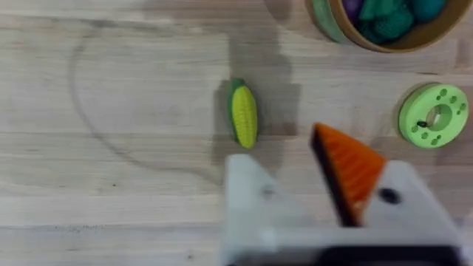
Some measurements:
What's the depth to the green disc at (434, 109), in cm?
36.5 centimeters
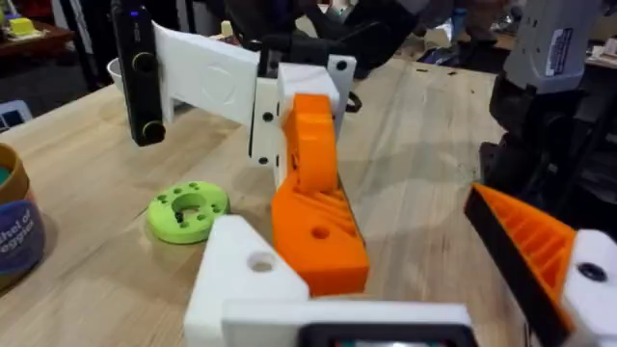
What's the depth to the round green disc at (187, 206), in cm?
41.4 centimeters
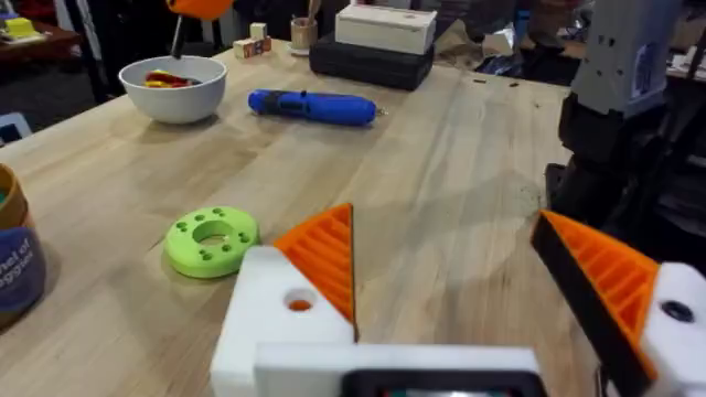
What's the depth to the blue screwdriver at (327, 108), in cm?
62.9 centimeters
